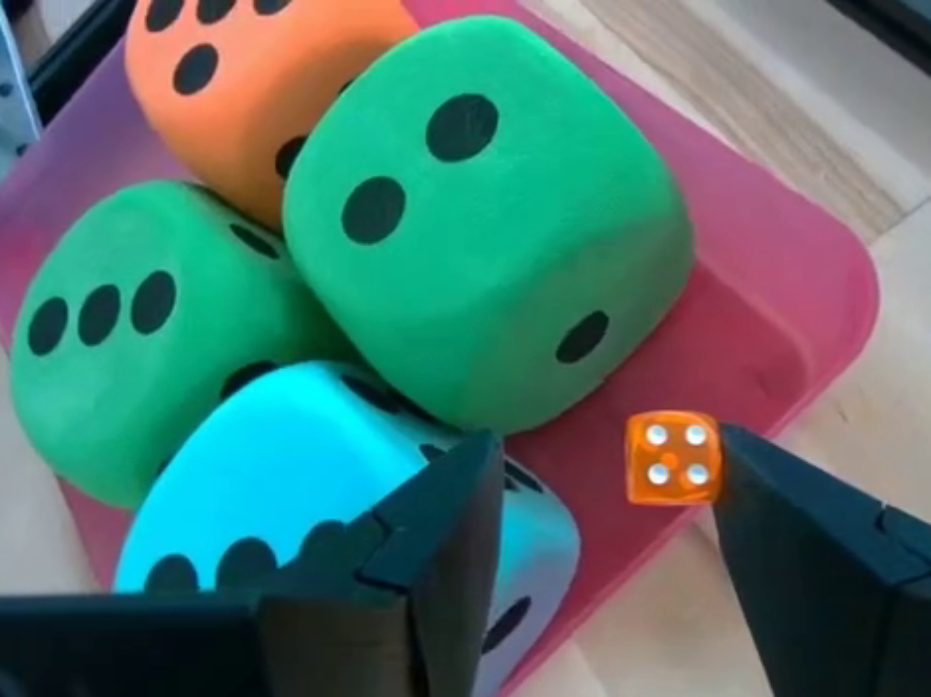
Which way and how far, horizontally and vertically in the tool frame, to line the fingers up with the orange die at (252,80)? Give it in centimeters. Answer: Left by 9.4cm / up by 6.4cm
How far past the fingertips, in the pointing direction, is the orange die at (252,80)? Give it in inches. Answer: 3.7in
